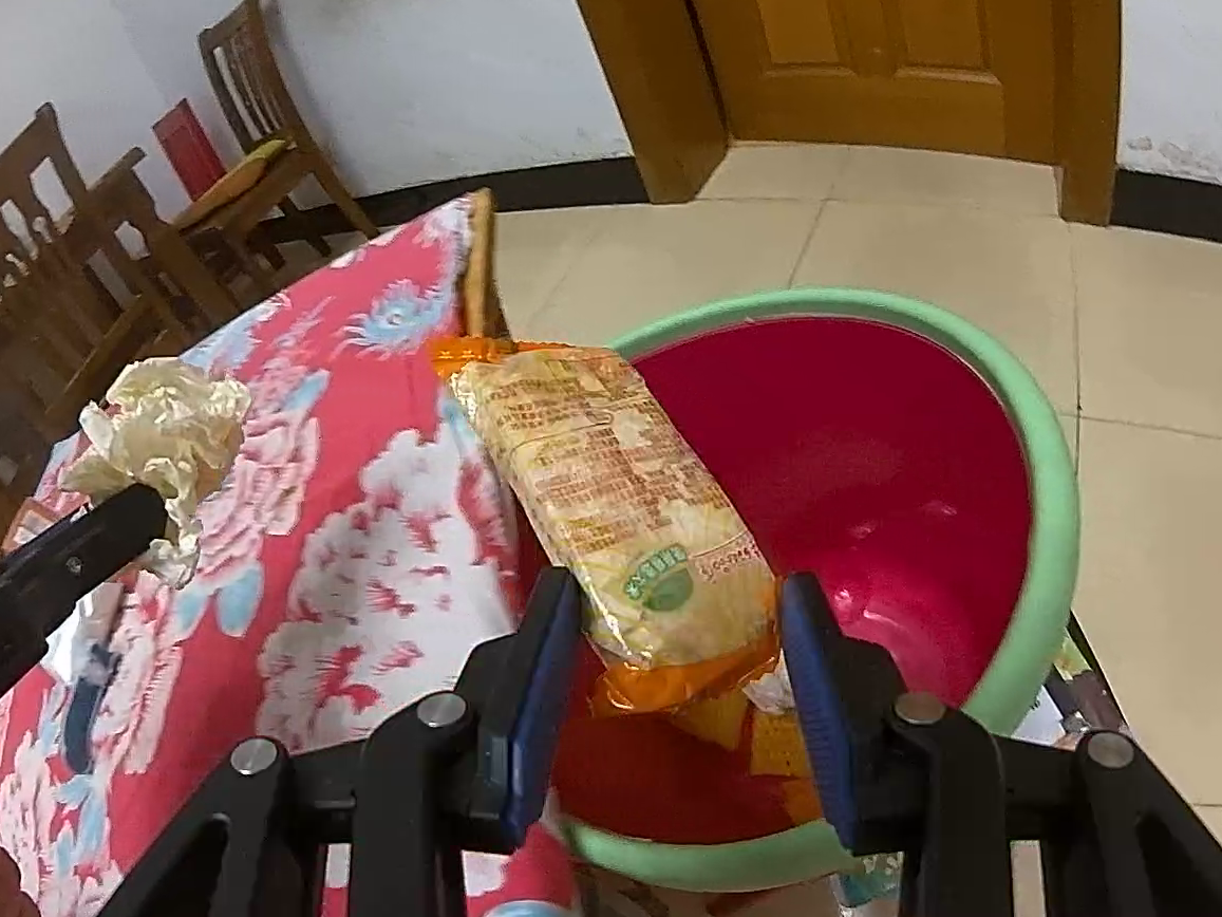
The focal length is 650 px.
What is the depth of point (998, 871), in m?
0.047
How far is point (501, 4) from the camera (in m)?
1.141
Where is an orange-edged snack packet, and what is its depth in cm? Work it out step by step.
Position in the image: (619, 501)
Edges: (539, 538), (700, 462)
Span in the image = sqrt((700 - 539)^2 + (538 - 462)^2) = 178 px
Real span: about 3.8 cm
Depth = focal length * real span / span in the image = 650 * 3.8 / 178 = 13.9 cm
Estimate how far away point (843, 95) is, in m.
1.279
